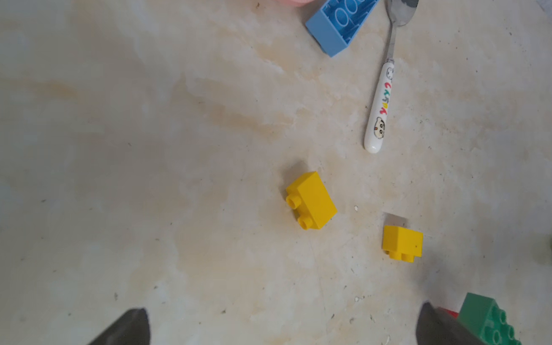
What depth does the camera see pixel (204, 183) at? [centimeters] 16.8cm.
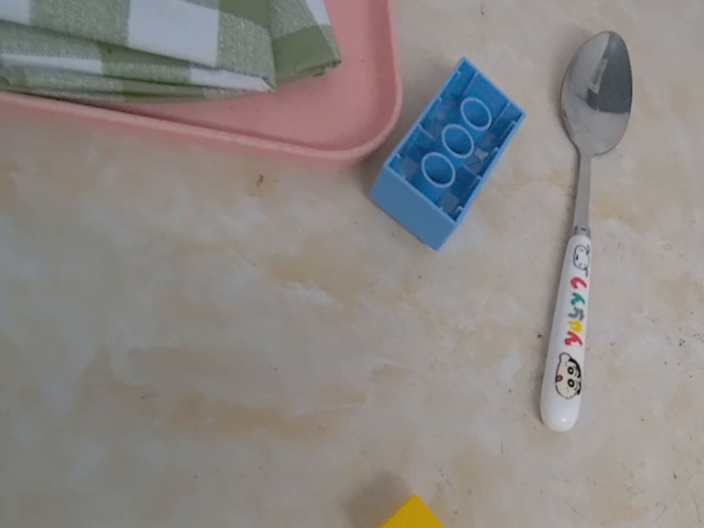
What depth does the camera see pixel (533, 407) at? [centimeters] 24.7cm.
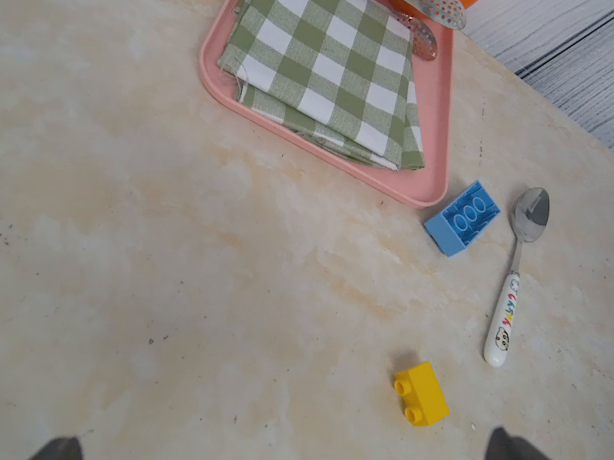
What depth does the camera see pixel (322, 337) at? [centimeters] 27.8cm.
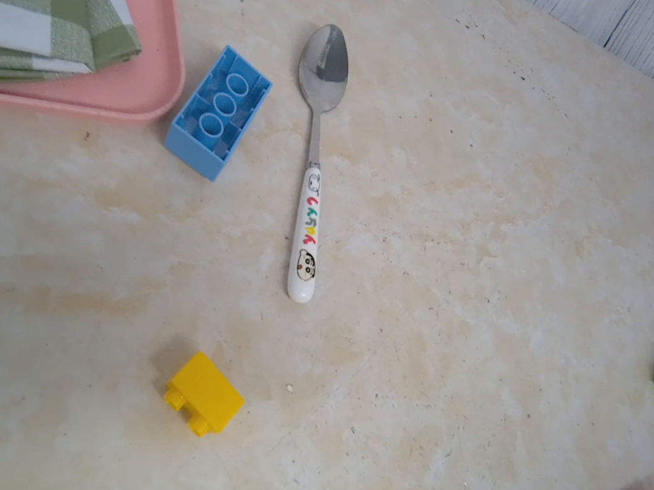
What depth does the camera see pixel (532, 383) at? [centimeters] 34.8cm.
